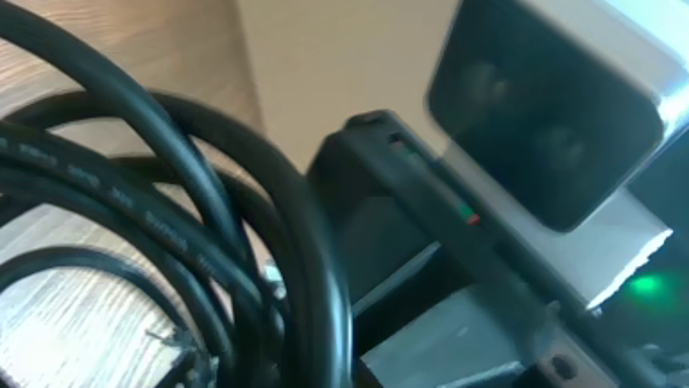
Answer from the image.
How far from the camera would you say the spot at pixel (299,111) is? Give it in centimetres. 95.9 centimetres
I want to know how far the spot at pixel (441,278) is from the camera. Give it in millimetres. 138 millimetres
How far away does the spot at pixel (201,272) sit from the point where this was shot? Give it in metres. 0.086 metres
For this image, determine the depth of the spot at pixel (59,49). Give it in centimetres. 8.4 centimetres
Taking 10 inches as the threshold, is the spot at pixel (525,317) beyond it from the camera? no
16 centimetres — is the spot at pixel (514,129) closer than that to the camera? yes
